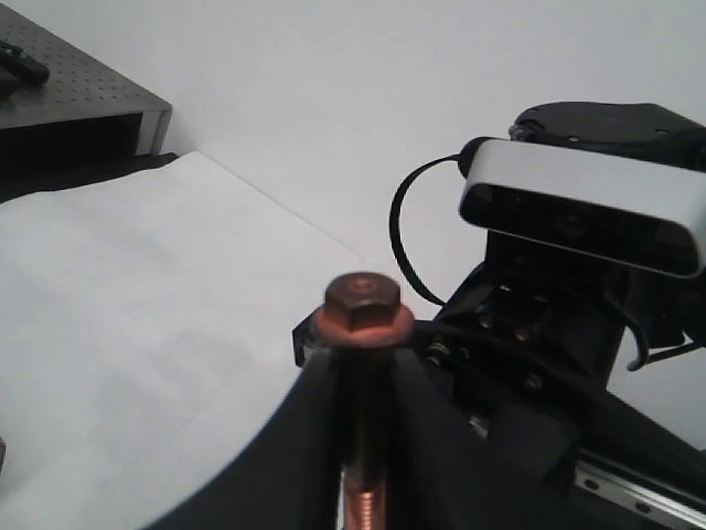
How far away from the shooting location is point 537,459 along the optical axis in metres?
0.162

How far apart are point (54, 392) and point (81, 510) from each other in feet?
0.319

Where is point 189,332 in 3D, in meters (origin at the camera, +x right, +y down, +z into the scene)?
(-0.157, 0.087, 0.520)

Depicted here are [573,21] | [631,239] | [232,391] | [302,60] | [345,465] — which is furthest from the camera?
[302,60]

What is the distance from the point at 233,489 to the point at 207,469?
15.03 inches

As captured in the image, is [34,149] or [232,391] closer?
[232,391]

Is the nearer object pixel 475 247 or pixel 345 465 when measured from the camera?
pixel 345 465

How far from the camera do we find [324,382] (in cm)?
9.8

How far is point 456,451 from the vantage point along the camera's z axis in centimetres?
7.7

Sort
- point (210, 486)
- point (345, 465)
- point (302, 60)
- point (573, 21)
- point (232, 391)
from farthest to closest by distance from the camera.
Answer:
1. point (302, 60)
2. point (573, 21)
3. point (232, 391)
4. point (345, 465)
5. point (210, 486)

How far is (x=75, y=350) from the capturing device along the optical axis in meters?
0.447

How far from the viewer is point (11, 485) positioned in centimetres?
34.0

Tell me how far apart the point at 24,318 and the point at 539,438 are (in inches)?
16.99

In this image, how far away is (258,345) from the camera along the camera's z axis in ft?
1.799

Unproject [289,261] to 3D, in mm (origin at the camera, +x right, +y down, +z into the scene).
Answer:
(-84, 26, 712)

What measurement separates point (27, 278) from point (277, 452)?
0.495 m

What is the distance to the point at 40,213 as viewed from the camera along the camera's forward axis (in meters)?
0.564

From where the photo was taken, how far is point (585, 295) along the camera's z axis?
20.9 cm

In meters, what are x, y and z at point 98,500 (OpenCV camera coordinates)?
(-0.166, 0.169, 0.357)

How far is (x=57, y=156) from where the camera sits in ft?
2.195

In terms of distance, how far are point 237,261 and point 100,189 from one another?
0.183 meters

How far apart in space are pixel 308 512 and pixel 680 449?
5.70 inches
